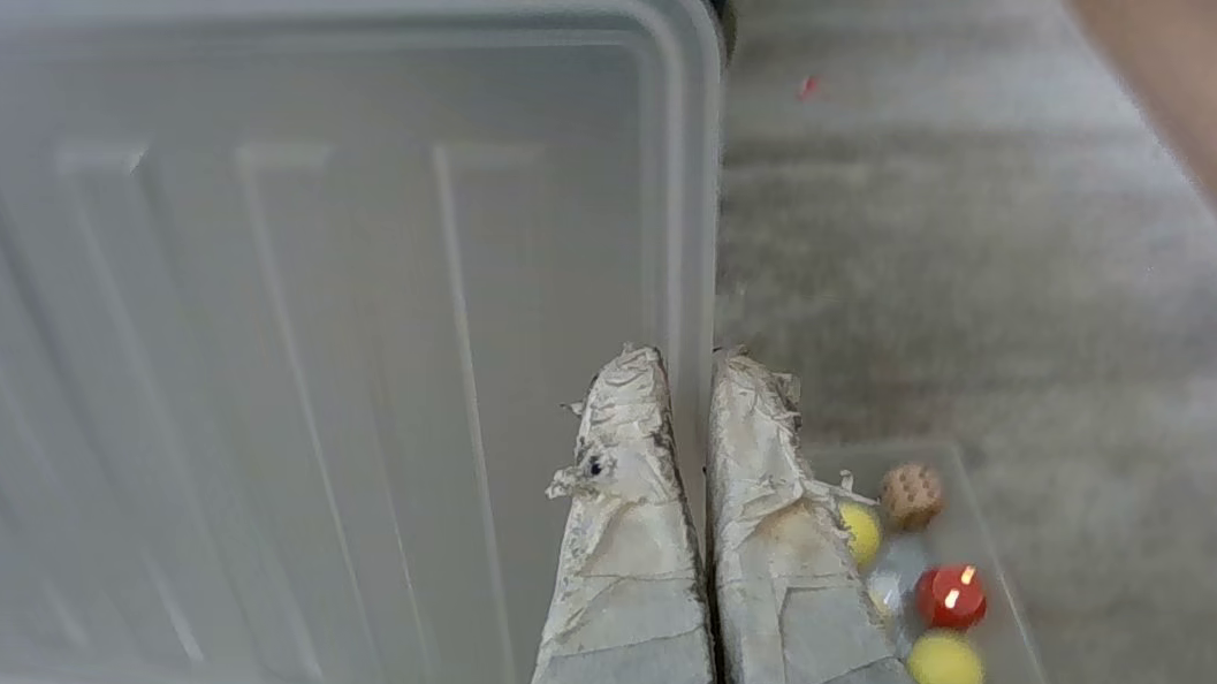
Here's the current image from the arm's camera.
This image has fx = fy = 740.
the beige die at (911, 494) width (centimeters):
6.0
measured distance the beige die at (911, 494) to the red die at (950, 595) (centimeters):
10.6
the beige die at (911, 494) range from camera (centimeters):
74.2
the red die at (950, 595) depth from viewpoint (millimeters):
686
